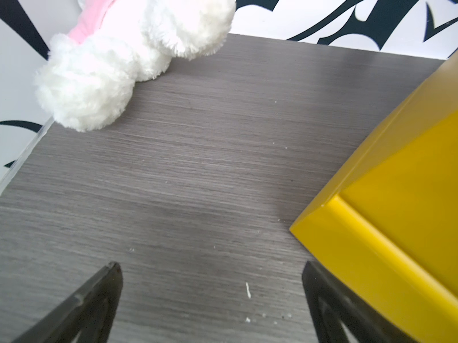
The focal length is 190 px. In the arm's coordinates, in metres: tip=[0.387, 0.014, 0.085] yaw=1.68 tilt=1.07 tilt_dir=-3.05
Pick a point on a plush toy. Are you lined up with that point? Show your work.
Plush toy: pixel (124, 41)
Going straight down, the gripper lands at: (206, 285)
Gap right in the picture ≈ -0.092 m
Gap up in the picture ≈ 0.209 m
Picture right, in the arm's axes = (cos(yaw), sin(yaw)) = (cos(1.68), sin(1.68)) = (-0.109, 0.994)
Picture up, in the arm's axes = (-sin(yaw), cos(yaw)) = (-0.994, -0.109)
Move = gap right × picture right + gap up × picture up = -0.092 × (-0.109, 0.994) + 0.209 × (-0.994, -0.109) = (-0.198, -0.114) m
Goal = tip + move = (0.387, 0.014) + (-0.198, -0.114) = (0.189, -0.100) m
Length of the move = √((-0.198)² + (-0.114)²) = 0.228 m
Lined up (within 0.02 m)? 0.228 ≥ 0.02, so no
